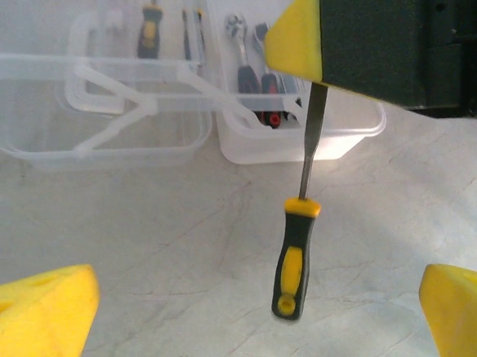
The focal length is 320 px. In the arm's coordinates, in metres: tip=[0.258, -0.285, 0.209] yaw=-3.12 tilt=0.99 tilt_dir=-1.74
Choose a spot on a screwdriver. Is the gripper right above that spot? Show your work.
Screwdriver: pixel (302, 210)
Going straight down, the gripper lands at: (192, 320)
Gap right in the picture ≈ 0.030 m
Gap up in the picture ≈ 0.036 m
Picture right, in the arm's axes = (cos(yaw), sin(yaw)) = (cos(-3.12), sin(-3.12)) = (-1.000, -0.022)
Picture up, in the arm's axes = (-sin(yaw), cos(yaw)) = (0.022, -1.000)
Move = gap right × picture right + gap up × picture up = 0.030 × (-1.000, -0.022) + 0.036 × (0.022, -1.000) = (-0.029, -0.037) m
New position = tip + move = (0.258, -0.285) + (-0.029, -0.037) = (0.229, -0.322) m
Distance to move = √((-0.029)² + (-0.037)²) = 0.047 m
Lined up (within 0.02 m)? 0.047 ≥ 0.02, so no
